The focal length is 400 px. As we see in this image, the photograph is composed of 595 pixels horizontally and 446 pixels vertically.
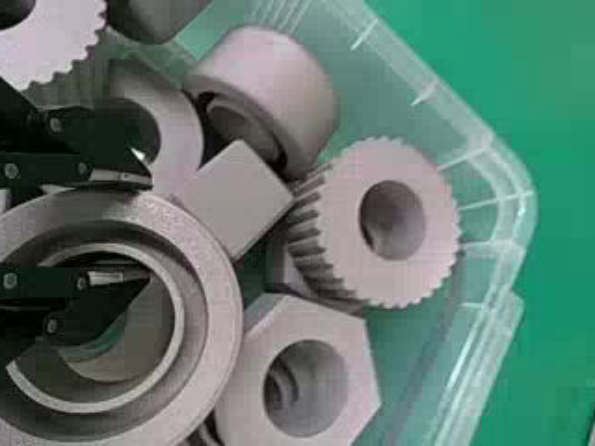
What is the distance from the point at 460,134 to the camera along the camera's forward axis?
23.9cm

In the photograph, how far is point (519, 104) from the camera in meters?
0.461

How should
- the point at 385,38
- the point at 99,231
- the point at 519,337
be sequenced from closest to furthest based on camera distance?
1. the point at 99,231
2. the point at 385,38
3. the point at 519,337

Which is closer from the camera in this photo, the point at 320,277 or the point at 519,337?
the point at 320,277

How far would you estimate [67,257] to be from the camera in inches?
6.06

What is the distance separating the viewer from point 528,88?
0.471m

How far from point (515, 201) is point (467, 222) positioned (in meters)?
0.036

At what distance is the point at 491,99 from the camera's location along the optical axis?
0.447 meters

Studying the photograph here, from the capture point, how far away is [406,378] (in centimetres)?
23.0

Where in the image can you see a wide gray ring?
(218, 301)

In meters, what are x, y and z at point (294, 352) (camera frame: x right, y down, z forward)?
(-0.002, 0.084, 0.261)

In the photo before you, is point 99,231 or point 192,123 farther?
point 192,123

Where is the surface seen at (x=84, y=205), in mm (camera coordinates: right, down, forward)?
(-77, -6, 147)

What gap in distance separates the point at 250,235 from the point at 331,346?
0.077 m

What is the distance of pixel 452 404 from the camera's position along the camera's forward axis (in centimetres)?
20.3

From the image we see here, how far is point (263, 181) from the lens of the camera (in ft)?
0.762

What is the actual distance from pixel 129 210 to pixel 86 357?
11.8cm

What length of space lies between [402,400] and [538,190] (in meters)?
0.342
